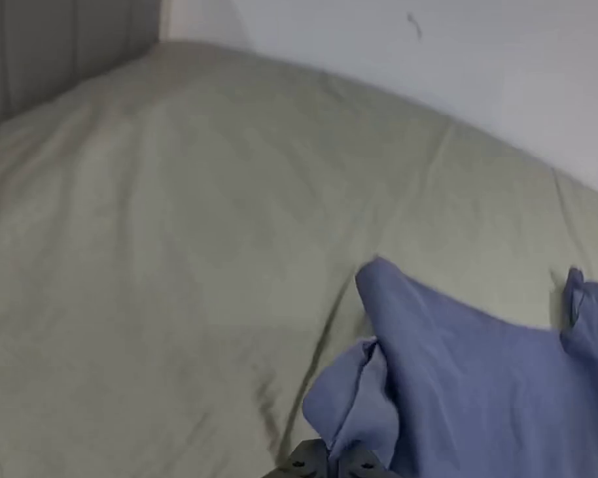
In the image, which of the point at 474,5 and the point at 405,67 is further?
the point at 405,67

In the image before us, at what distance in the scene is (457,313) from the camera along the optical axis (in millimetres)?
327

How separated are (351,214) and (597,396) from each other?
0.339 m

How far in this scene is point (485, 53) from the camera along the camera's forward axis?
0.716 meters

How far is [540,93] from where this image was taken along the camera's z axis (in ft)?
2.376

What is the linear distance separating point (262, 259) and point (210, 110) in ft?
1.045

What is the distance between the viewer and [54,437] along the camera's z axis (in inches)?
7.17

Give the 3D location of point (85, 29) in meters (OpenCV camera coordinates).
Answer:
(-0.399, -0.396, 0.557)

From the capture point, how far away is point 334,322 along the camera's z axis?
29.6cm

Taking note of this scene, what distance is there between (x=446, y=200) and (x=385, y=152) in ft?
0.412

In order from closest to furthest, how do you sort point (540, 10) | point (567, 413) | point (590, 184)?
point (567, 413) → point (540, 10) → point (590, 184)

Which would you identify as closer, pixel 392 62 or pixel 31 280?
pixel 31 280

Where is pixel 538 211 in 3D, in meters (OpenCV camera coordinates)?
(0.407, -0.058, 0.552)

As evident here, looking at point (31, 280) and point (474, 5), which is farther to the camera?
point (474, 5)

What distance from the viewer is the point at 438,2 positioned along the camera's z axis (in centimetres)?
68.2

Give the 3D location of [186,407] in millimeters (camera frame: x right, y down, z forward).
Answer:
(-75, 108, 219)

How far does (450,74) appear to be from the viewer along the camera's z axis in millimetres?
773

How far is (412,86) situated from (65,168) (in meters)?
0.744

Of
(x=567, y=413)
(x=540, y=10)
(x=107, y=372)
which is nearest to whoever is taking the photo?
(x=107, y=372)

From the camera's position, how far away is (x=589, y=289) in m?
0.368

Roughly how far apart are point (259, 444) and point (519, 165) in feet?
2.472

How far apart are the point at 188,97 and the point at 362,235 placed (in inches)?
15.06

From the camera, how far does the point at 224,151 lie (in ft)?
1.496
